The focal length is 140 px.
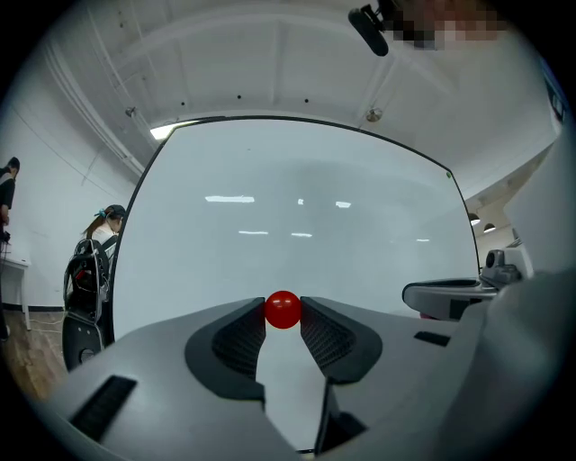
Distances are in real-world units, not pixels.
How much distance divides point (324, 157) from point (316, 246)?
0.708 ft

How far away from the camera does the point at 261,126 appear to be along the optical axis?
0.318 m

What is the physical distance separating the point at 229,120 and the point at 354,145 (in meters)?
0.375

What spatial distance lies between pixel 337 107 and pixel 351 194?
7.980 feet

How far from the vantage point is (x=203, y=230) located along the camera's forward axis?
0.225 metres

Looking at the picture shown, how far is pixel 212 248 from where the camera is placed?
0.217m

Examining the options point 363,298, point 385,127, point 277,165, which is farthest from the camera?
point 385,127

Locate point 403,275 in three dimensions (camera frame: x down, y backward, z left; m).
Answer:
(0.091, -0.222, -0.239)

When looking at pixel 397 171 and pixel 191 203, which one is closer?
pixel 191 203

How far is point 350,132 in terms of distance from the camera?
33.8cm

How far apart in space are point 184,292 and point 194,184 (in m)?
0.218

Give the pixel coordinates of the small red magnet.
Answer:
(283, 311)

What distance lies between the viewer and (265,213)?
0.792 feet

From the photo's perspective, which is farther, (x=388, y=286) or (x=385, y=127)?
(x=385, y=127)

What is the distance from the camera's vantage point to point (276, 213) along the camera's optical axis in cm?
24.3

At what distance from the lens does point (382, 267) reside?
224mm

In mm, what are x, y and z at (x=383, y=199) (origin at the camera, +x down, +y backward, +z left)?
(-73, -272, -223)

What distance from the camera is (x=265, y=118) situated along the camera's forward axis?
33.2cm
